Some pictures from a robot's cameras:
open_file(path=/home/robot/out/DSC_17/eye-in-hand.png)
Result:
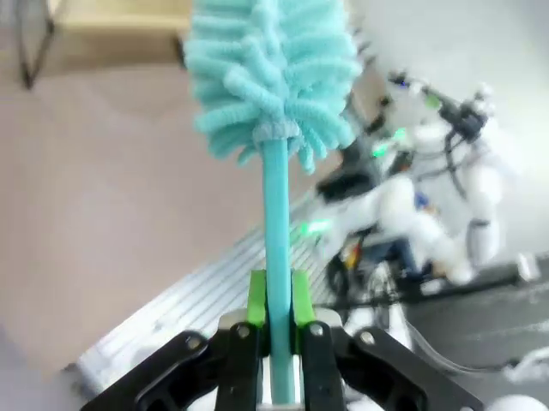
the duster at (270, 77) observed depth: 4.5 inches
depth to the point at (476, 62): 105.7 inches
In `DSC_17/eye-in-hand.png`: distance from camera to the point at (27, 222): 14.0 inches
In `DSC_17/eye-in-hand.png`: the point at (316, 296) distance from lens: 43.5 inches
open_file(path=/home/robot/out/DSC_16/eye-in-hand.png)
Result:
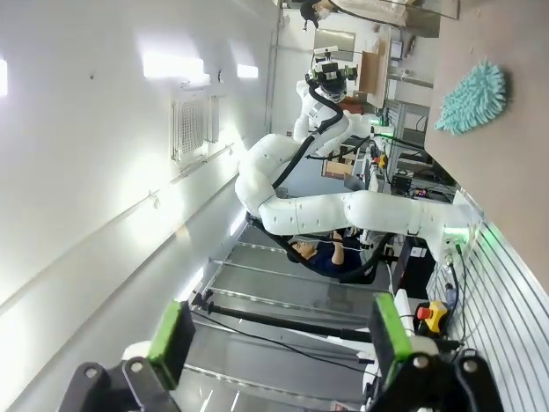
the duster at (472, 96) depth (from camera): 20.9 inches
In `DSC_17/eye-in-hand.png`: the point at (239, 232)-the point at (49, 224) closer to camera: The point at (49, 224)
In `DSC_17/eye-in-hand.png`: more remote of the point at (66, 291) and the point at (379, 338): The point at (66, 291)
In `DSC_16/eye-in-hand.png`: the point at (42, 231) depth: 64.0 inches
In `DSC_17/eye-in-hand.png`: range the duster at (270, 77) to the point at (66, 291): 17.4 inches
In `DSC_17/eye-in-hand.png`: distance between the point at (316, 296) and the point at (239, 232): 21.6 inches
